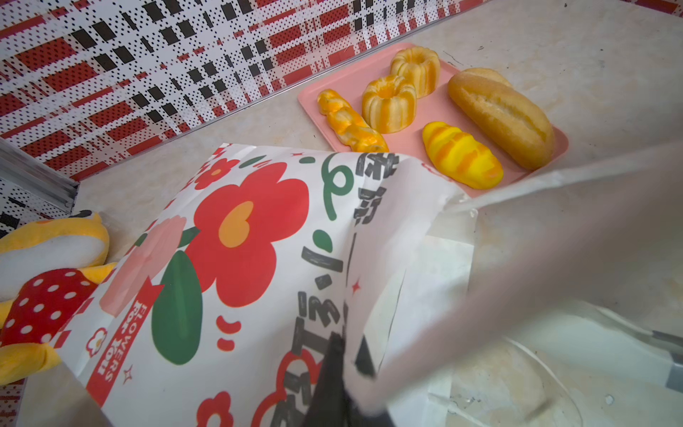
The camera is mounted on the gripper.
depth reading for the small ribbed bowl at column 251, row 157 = no small ribbed bowl visible
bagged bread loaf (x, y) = not in frame
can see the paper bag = yes
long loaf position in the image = column 499, row 110
